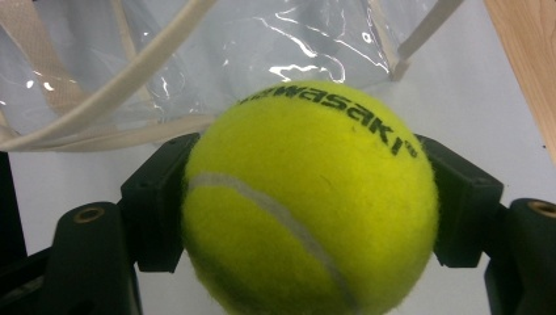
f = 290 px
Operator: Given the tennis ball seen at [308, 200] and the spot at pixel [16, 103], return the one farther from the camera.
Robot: The spot at pixel [16, 103].
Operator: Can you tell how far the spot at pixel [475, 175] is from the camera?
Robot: 7.5 cm.
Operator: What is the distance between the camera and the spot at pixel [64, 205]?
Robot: 26.1 cm.
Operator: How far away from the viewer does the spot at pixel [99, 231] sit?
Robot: 6.4 cm.
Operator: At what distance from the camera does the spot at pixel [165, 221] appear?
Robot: 7.4 cm.
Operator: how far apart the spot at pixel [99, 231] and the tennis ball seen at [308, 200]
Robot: 4.8 cm.
